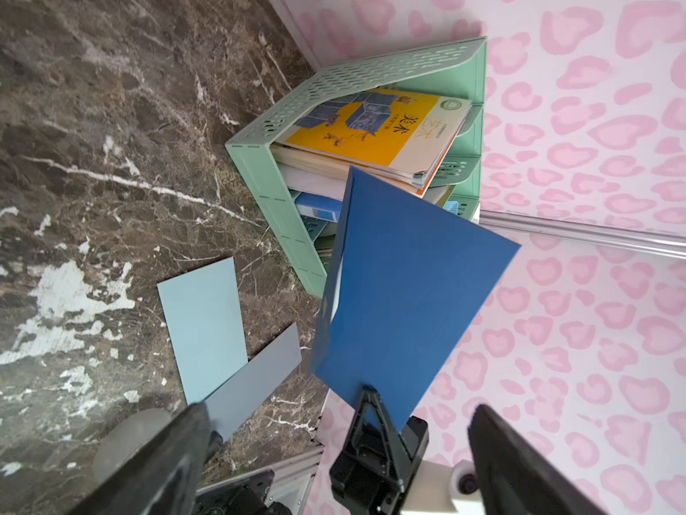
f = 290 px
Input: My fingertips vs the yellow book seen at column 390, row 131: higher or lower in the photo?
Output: Lower.
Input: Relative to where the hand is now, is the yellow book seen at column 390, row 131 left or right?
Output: Right.
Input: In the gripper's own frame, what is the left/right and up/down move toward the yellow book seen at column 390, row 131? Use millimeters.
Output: 70 mm right, 51 mm up.
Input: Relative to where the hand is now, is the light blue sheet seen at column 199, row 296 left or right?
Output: Left.
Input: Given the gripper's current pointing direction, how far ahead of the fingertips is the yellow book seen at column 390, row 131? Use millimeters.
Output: About 365 mm.
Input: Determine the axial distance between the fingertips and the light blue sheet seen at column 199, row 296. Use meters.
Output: About 0.287 m.
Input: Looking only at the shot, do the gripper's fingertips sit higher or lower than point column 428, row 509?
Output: Higher.
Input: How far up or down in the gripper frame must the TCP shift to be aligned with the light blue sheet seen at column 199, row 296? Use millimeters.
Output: 150 mm down.
